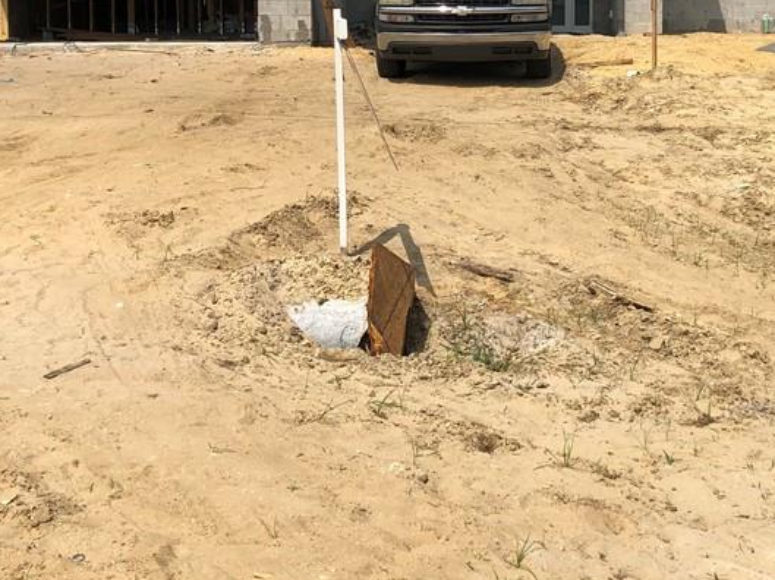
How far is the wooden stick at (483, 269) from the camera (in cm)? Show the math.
Edges: (458, 263), (515, 278)
Physical size ≈ 28.0 cm
Size in pixels = √((515 − 458)² + (278 − 263)²) = 59 px
Focal length ≈ 1210 px
Distance from the camera = focal length × physical size ÷ size in pixels = 1210 × 28.0 ÷ 59 = 574.2 cm
